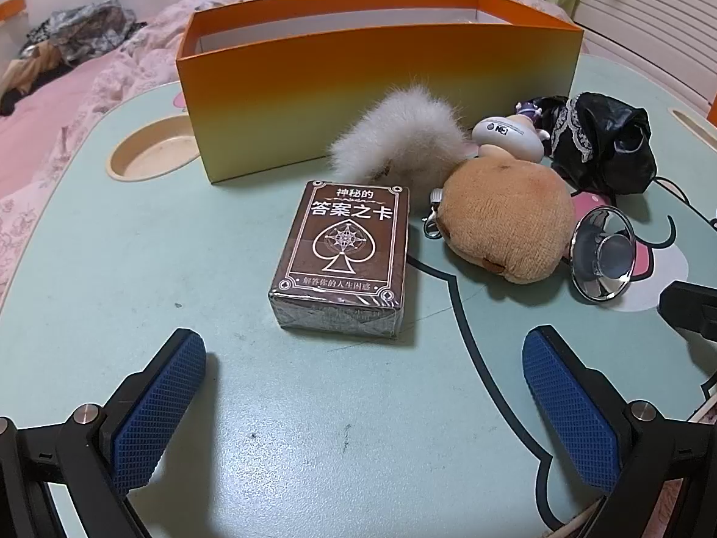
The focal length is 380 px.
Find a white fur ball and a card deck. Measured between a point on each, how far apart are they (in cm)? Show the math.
White fur ball: pixel (401, 134), depth ~ 13.3 cm
Card deck: pixel (343, 257), depth ~ 11.3 cm
Gap in the image plane ~ 4.7 cm
Depth gap = 13.3 - 11.3 = 2.0 cm
Distance = sqrt(gap in the image plane**2 + depth gap**2) = sqrt(4.7**2 + 2.0**2) = 5.1 cm
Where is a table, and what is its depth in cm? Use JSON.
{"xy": [120, 297], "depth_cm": 12.4}
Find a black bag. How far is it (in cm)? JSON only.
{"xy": [602, 149], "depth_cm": 14.2}
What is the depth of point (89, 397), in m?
0.092
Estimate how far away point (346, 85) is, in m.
0.161
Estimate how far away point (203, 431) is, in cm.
9.0
